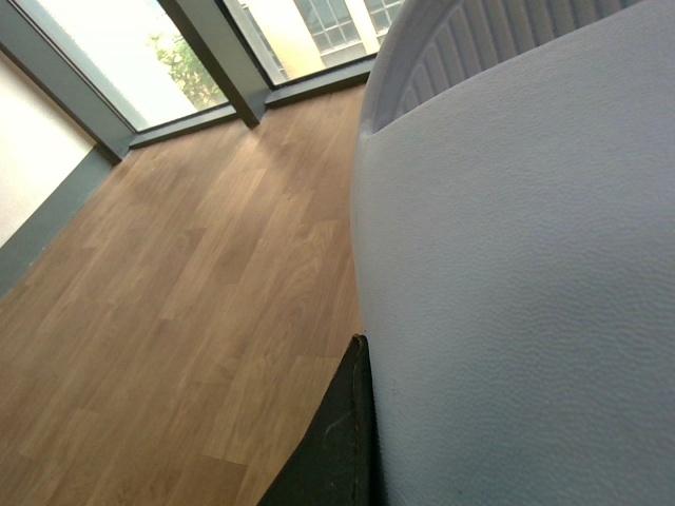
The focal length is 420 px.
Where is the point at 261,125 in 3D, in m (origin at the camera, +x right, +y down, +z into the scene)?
(-0.278, -0.485, 1.546)

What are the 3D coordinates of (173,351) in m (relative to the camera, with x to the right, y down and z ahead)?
(-0.387, 0.222, 0.994)

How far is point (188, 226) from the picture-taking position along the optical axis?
1341 mm

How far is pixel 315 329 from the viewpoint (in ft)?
2.721

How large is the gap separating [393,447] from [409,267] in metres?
0.031

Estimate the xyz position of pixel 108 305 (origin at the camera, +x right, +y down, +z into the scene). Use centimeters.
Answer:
(-69.4, 14.4, 126.9)

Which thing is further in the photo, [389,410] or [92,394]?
[92,394]

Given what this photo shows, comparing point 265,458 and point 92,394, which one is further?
point 92,394

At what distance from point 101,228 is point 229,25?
0.920 meters

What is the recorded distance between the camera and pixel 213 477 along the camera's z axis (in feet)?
2.411

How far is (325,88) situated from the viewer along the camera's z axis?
1.423 metres

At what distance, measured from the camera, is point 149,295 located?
1191 millimetres

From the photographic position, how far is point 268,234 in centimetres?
110.4

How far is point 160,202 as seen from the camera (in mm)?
1555

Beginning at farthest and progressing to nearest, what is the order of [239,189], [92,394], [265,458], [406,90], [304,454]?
[239,189], [92,394], [265,458], [406,90], [304,454]

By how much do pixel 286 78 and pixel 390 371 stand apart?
5.518 feet

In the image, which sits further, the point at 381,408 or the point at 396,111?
the point at 396,111

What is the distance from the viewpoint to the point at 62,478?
3.005 ft

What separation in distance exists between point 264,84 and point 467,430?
1.635 meters

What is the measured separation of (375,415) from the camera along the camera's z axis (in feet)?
0.245

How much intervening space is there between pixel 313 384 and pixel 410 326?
2.350ft

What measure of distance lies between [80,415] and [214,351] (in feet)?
1.320

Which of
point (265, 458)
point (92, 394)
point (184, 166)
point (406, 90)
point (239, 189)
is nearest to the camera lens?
point (406, 90)
